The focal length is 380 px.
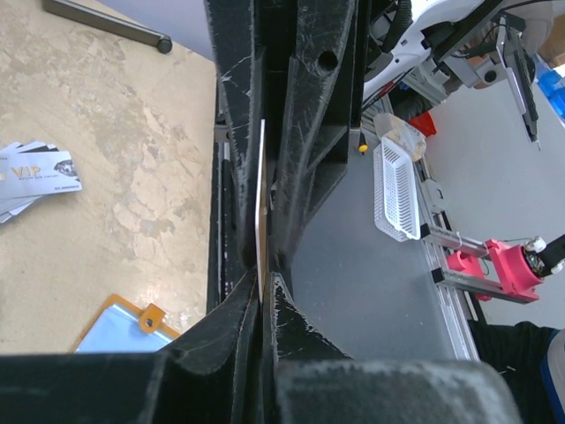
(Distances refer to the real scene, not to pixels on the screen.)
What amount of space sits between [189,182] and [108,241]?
0.157 meters

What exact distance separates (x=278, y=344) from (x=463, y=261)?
3.060 ft

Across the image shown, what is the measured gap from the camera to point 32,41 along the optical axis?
52.3 centimetres

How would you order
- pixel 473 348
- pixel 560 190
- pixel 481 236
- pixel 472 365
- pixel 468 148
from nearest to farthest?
pixel 472 365, pixel 473 348, pixel 560 190, pixel 481 236, pixel 468 148

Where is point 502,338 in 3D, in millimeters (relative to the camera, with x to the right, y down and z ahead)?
(589, 339, 1001)

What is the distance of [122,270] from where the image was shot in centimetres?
44.4

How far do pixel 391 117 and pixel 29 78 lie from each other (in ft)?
2.495

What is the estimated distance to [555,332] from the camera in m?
0.998

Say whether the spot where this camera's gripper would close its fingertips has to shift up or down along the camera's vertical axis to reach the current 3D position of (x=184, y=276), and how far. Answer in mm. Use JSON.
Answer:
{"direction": "down", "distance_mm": 58}

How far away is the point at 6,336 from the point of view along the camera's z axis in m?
0.350

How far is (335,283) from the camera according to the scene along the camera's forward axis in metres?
0.636

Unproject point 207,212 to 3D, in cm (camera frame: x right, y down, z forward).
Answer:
(-11.2, 0.1, 56.1)

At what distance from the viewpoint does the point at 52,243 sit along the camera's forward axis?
16.26 inches

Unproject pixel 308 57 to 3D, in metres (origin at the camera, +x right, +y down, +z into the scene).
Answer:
(0.010, -0.059, 0.144)

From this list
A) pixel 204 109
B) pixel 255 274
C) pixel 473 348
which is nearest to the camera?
pixel 255 274

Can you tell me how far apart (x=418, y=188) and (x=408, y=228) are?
215 millimetres

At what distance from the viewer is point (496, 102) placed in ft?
8.364

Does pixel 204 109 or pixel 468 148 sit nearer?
pixel 204 109

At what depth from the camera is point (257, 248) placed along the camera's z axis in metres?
0.134

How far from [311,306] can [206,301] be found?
170mm

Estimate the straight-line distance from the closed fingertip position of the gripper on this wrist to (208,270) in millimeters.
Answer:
383

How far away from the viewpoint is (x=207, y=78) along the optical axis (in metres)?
0.716

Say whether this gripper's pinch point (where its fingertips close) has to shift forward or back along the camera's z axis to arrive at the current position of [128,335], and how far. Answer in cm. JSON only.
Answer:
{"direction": "forward", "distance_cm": 25.5}

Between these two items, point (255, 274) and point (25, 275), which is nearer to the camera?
point (255, 274)

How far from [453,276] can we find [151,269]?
0.650 m

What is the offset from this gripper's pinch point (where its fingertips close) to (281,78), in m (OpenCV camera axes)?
(0.007, -0.086, 0.025)

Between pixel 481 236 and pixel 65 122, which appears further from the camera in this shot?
pixel 481 236
